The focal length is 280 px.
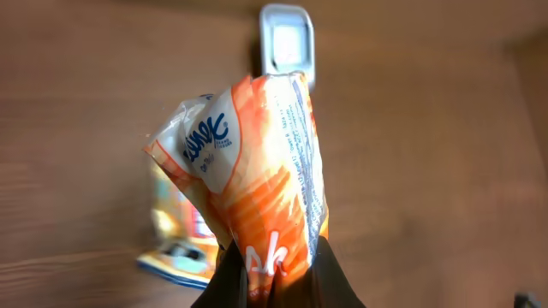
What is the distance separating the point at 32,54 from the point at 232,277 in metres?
0.489

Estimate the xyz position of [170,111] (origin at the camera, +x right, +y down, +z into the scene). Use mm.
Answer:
(-164, -68, 436)

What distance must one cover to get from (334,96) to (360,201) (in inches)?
8.31

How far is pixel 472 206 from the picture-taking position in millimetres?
631

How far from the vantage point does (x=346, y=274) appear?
0.489 m

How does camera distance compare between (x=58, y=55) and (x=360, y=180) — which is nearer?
(x=58, y=55)

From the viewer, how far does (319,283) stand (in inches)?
2.44

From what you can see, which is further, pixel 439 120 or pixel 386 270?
pixel 439 120

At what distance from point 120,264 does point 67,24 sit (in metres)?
0.358

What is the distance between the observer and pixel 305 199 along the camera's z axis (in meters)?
0.076

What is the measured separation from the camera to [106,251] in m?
0.371

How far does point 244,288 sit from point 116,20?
0.503 meters

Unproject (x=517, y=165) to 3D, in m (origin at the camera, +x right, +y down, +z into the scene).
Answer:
(0.635, 0.027, 0.720)

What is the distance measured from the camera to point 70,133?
38.2 centimetres

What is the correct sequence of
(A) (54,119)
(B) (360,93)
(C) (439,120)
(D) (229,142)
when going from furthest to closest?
(C) (439,120)
(B) (360,93)
(A) (54,119)
(D) (229,142)

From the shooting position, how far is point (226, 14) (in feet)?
1.646

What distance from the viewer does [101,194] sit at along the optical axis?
0.381 metres
